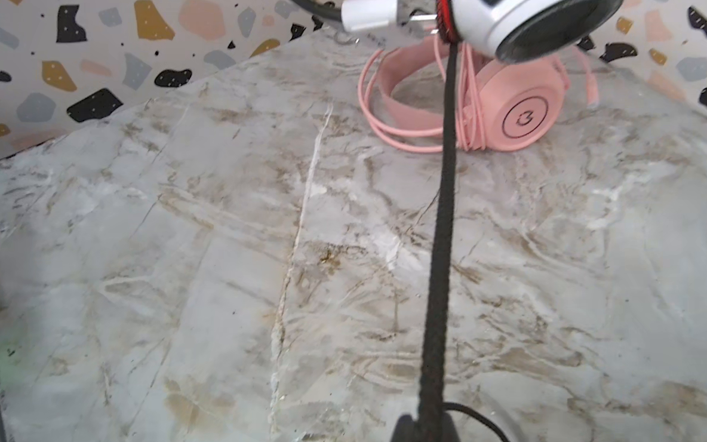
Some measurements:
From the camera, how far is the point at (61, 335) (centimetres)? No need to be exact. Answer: Looks like 37 cm.
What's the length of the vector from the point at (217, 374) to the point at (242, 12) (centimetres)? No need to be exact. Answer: They're about 49 cm apart.
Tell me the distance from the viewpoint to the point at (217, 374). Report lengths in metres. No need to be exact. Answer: Roughly 0.33 m.
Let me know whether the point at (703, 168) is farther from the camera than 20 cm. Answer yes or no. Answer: Yes.
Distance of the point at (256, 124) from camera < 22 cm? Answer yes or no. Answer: No.
